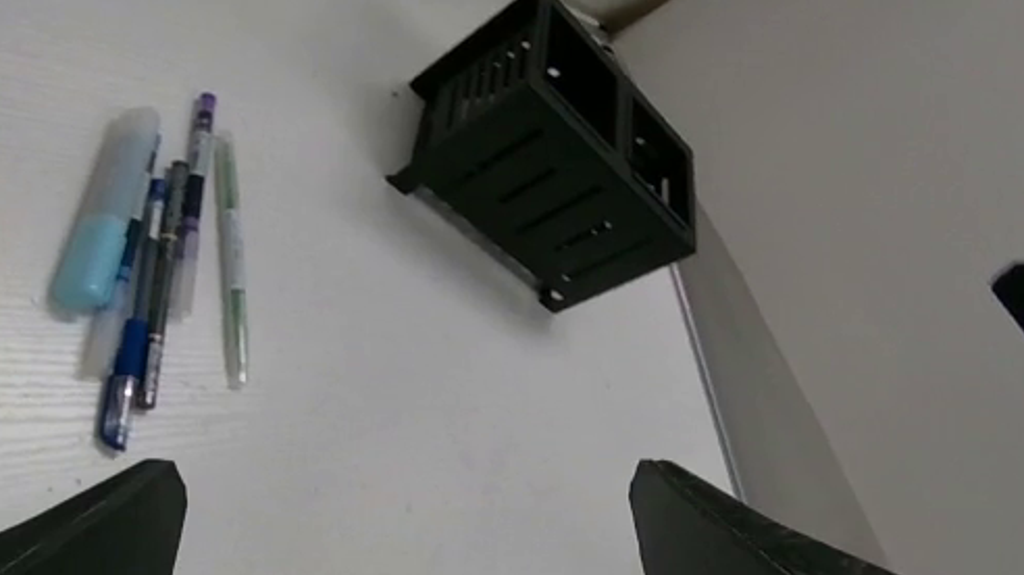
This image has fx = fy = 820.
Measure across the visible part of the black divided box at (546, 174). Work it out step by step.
Actual size ≈ 21.3 cm
Endpoints: (448, 53), (633, 281)
Apparent size = √((633 - 448)² + (281 - 53)²) = 294 px
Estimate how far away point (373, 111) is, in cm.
57.6
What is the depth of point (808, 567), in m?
0.091
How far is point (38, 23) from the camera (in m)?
0.408
